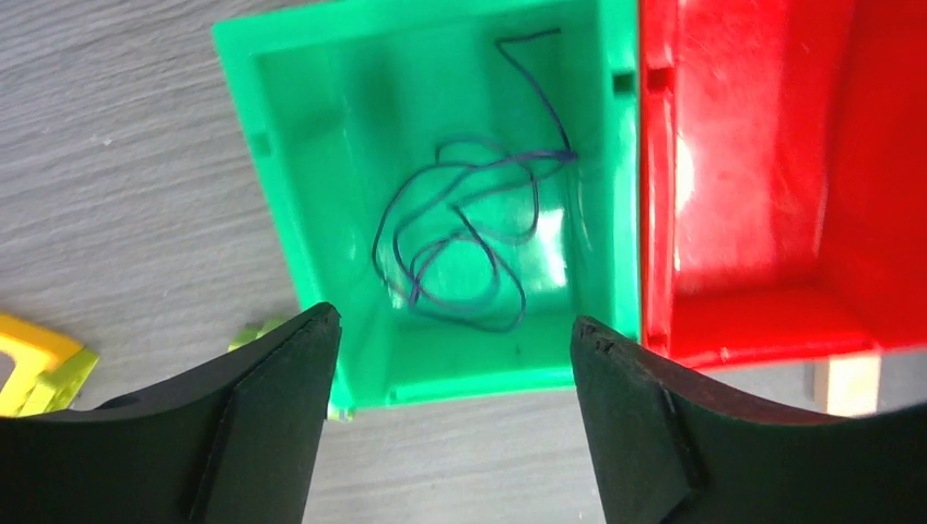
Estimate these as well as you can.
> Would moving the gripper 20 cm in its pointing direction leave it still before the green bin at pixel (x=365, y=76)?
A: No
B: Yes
A: No
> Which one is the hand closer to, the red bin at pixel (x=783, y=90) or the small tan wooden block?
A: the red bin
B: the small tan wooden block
A: the red bin
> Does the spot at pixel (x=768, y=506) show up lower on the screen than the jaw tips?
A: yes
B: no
A: yes
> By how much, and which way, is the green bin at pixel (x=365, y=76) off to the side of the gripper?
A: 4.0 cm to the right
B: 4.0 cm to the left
B: 4.0 cm to the left
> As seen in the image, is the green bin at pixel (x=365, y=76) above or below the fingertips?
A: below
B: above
B: above
